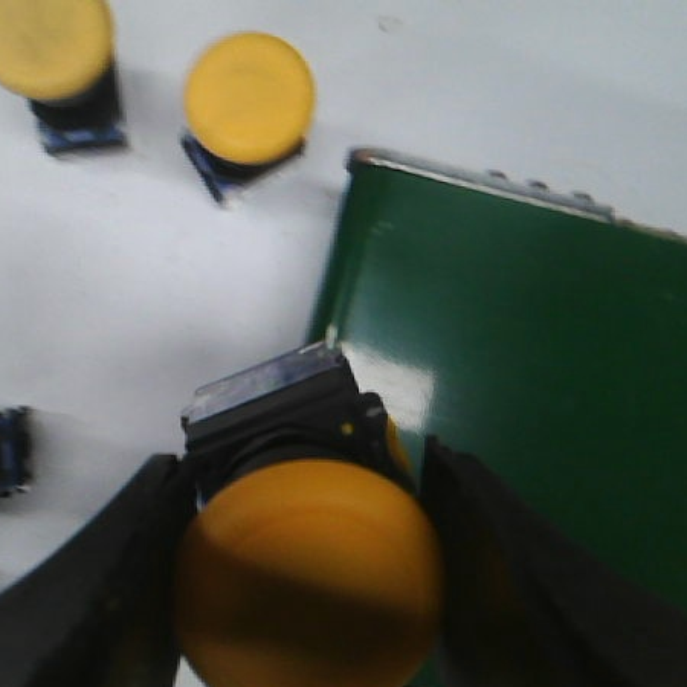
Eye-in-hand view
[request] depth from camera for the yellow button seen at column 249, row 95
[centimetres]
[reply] 21.5 centimetres from the camera.
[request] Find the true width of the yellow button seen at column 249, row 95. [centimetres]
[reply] About 3.7 centimetres, judging by the image.
